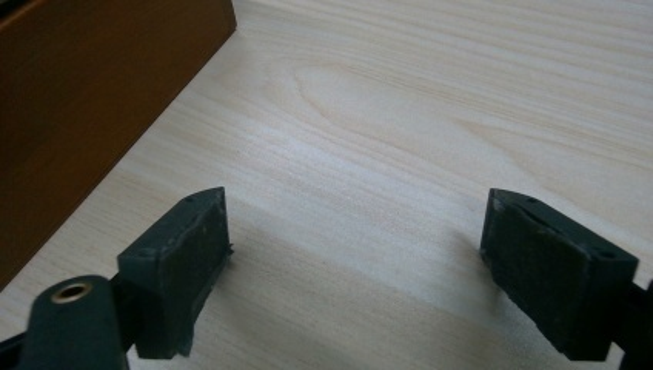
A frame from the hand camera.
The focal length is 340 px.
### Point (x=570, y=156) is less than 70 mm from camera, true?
no

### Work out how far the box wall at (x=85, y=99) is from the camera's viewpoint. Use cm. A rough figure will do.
The depth is 10 cm.

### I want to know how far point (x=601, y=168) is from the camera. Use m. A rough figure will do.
Somewhere near 0.12 m.

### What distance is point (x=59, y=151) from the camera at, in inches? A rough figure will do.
The camera is 4 in from point (x=59, y=151).

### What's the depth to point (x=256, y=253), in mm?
Maybe 104 mm.

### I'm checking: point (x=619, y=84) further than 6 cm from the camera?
yes

